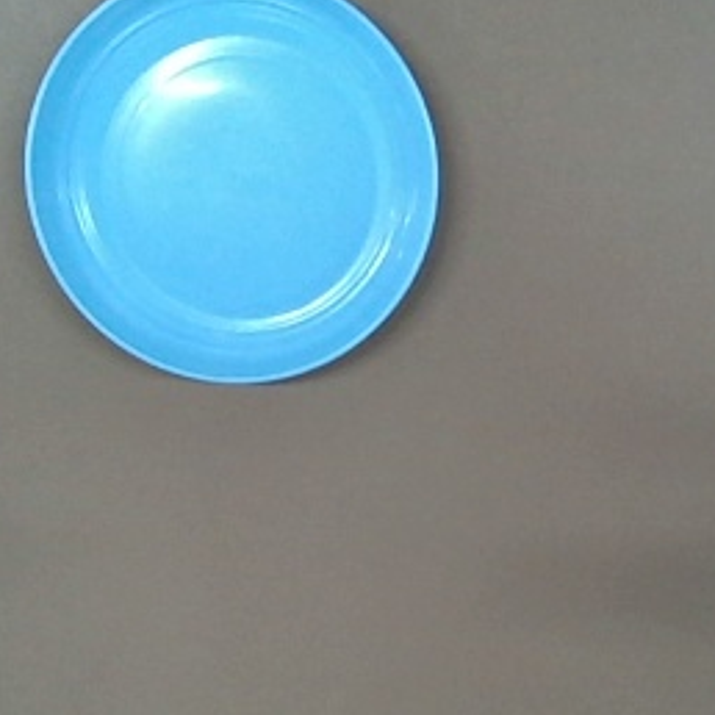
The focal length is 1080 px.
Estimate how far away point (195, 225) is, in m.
0.536
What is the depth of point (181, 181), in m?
0.531
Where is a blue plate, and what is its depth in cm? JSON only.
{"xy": [234, 162], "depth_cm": 52.9}
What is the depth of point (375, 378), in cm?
55.9
